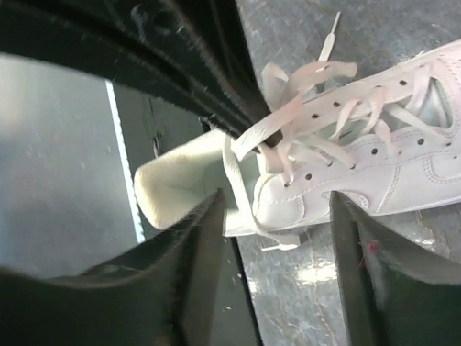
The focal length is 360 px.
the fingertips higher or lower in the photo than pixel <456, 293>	higher
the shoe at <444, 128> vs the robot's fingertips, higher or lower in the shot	higher
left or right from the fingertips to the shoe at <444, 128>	right
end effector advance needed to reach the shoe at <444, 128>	51 millimetres
